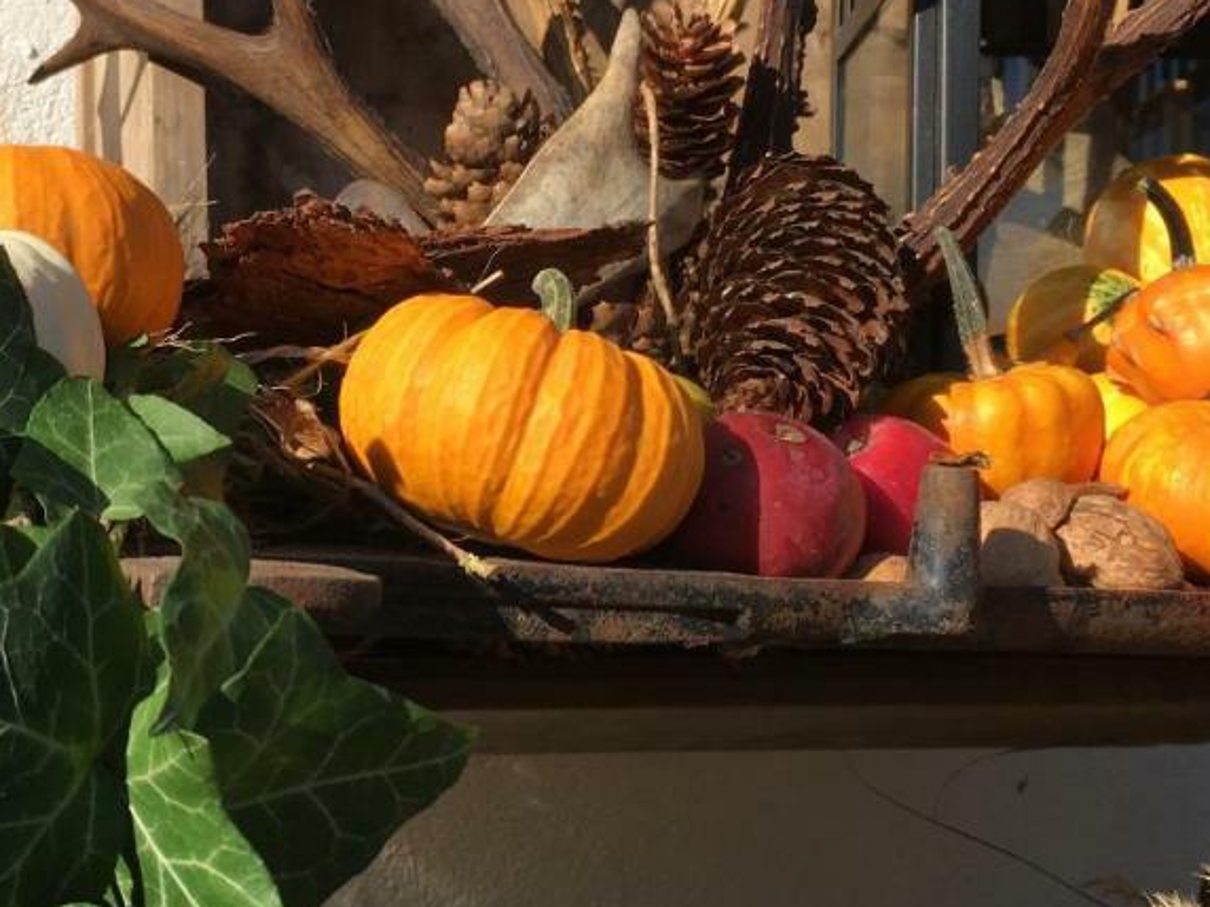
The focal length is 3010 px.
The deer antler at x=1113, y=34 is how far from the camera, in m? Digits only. 1.217
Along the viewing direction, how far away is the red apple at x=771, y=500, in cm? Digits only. 100.5
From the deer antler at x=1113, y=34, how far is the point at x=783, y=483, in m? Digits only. 0.321
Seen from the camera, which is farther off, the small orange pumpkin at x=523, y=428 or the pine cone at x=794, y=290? pine cone
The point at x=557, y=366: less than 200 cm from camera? Yes
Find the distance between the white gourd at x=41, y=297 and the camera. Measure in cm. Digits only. 90.6
